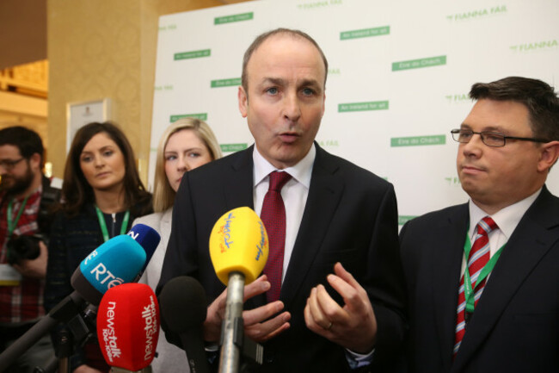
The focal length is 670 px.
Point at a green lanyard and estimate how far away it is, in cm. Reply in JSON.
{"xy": [482, 275], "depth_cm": 114.9}
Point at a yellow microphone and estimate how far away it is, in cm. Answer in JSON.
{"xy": [238, 245], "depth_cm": 77.8}
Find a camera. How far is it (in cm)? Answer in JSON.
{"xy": [23, 248], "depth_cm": 152.6}
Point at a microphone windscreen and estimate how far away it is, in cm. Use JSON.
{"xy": [128, 326], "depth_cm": 82.7}
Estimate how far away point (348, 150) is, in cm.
188.9
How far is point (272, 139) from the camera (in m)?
1.005
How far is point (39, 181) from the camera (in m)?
1.865
